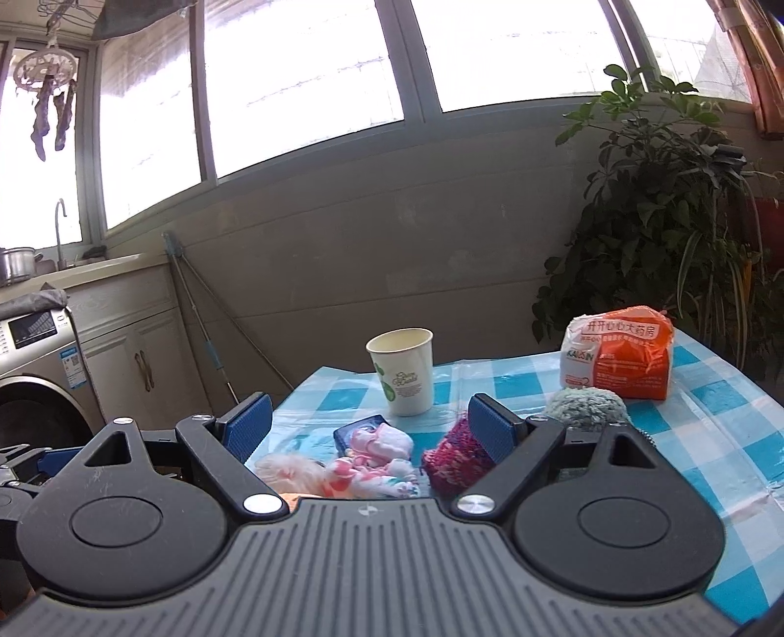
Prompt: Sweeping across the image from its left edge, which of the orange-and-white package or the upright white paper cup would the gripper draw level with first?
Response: the upright white paper cup

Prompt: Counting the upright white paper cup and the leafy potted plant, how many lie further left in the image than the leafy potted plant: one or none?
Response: one

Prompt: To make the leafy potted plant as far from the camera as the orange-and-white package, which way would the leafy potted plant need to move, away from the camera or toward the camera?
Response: toward the camera

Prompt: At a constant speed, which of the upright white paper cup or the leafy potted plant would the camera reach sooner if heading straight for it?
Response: the upright white paper cup

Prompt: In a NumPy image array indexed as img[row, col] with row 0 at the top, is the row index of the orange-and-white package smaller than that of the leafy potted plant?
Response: no

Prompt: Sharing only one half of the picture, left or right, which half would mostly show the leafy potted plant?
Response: right

